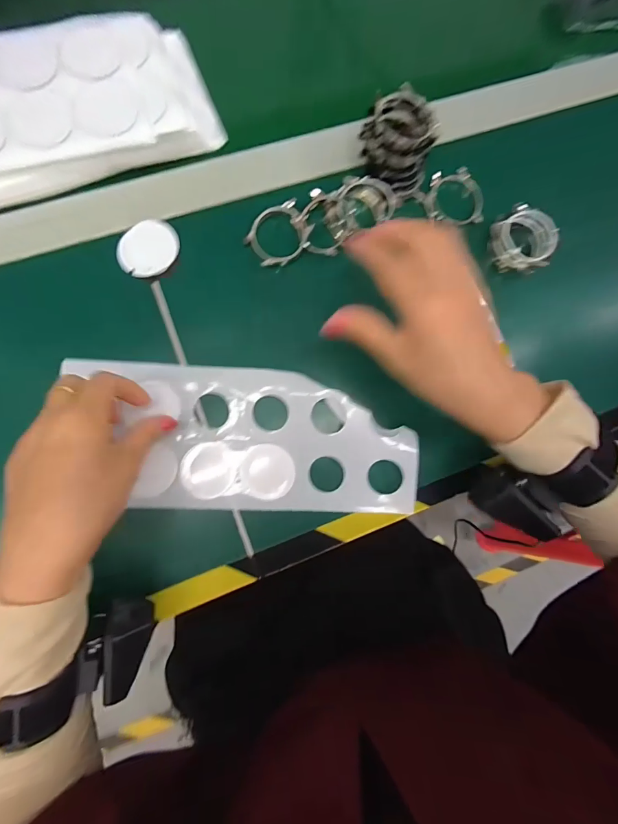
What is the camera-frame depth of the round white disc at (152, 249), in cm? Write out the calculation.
Edge pixels: (116, 248), (180, 248)
Actual size across the view ≈ 5.2 cm
Apparent size = 180 - 116 = 64 px
Focal length ≈ 380 px
Depth = focal length × actual size / apparent size = 380 × 5.2 / 64 = 30.9 cm
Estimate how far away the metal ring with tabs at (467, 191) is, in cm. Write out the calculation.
Edge pixels: (462, 166), (462, 227)
Actual size across the view ≈ 5.4 cm
Apparent size = 227 - 166 = 61 px
Depth = focal length × actual size / apparent size = 380 × 5.4 / 61 = 33.6 cm
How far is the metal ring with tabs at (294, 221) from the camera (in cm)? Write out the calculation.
Edge pixels: (253, 252), (306, 218)
Actual size across the view ≈ 5.2 cm
Apparent size = √((306 - 253)² + (252 - 218)²) = 63 px
Depth = focal length × actual size / apparent size = 380 × 5.2 / 63 = 31.4 cm
